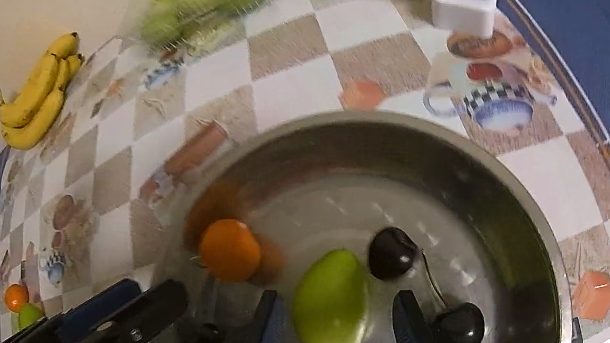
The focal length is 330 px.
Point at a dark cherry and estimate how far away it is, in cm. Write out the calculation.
Location: (393, 252)
Opposite edges: (370, 274), (408, 236)
Size in the image = √((408 - 370)² + (274 - 236)²) = 54 px
True size ≈ 2.8 cm
Depth = focal length × true size / size in the image = 330 × 2.8 / 54 = 17.1 cm
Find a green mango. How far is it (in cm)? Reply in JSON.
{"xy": [332, 310], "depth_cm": 15.5}
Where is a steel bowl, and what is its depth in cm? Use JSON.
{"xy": [523, 191], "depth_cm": 14.0}
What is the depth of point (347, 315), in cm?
15.5
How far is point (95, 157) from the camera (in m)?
0.279
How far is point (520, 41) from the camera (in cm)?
19.7
